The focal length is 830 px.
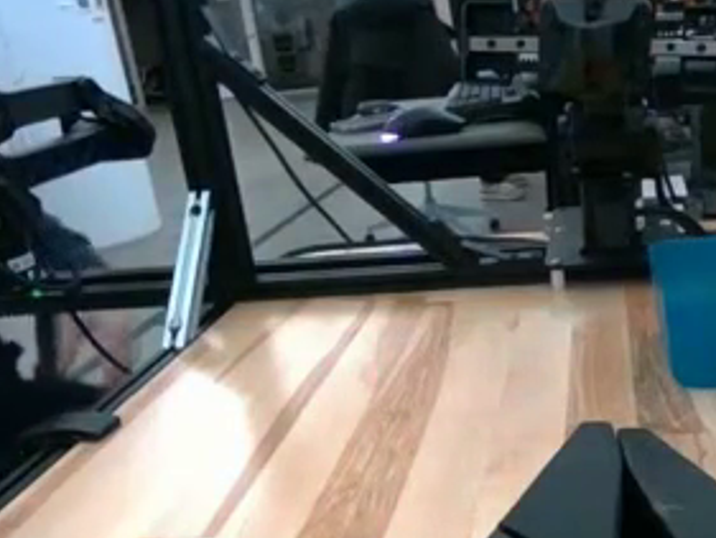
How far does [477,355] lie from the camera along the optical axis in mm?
604

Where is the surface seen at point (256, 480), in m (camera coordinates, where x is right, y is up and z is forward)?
(-0.056, -0.121, 0.488)

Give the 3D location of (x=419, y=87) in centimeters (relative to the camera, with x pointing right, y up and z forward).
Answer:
(21.8, 61.4, 287.9)

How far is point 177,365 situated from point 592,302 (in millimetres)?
332

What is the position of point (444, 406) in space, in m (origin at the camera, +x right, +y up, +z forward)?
(0.057, -0.089, 0.533)

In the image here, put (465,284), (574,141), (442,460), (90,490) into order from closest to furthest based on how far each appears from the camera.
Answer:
(442,460) → (90,490) → (574,141) → (465,284)

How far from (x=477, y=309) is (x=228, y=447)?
251 millimetres

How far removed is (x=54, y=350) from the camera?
2.518ft

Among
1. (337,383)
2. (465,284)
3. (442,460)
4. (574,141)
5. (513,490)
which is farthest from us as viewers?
(465,284)

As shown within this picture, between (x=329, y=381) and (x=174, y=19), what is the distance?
34.9 cm

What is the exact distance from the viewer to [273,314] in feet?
2.471

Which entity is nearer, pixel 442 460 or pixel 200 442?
pixel 442 460

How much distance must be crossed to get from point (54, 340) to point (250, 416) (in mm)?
301

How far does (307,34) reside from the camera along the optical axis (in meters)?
4.797

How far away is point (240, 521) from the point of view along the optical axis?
45.0cm

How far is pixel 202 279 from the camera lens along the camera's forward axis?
770mm

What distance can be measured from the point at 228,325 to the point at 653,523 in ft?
2.258

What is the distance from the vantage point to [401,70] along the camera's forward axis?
2.871 meters

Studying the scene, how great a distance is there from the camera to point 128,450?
55.1cm

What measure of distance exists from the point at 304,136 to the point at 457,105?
606mm

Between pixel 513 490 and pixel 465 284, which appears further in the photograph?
pixel 465 284

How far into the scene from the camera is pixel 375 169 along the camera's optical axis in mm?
1282
